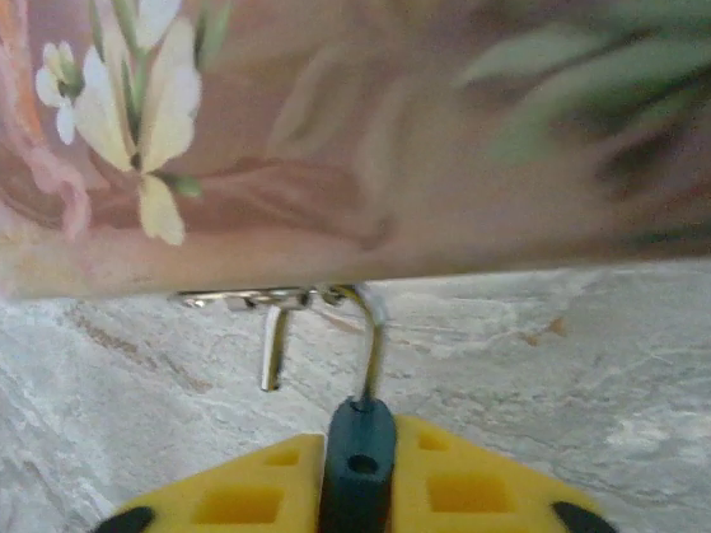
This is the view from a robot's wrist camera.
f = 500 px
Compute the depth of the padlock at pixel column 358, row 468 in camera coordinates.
7.6 centimeters

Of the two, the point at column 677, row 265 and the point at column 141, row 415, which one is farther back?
the point at column 141, row 415

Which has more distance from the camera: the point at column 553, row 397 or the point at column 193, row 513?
the point at column 553, row 397

